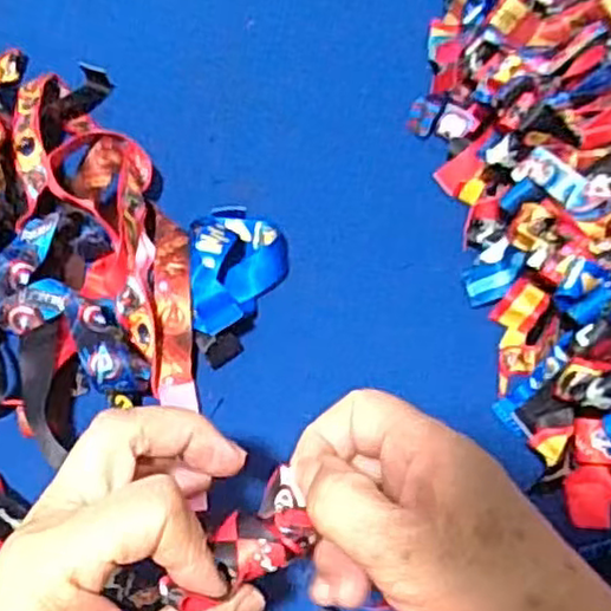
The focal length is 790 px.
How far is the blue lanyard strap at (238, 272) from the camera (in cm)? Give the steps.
Edge pixels: (216, 209), (216, 336)
True size ≈ 7.1 cm
Apparent size = 336 − 209 = 127 px
Depth = focal length × true size ÷ apparent size = 790 × 7.1 ÷ 127 = 44.2 cm
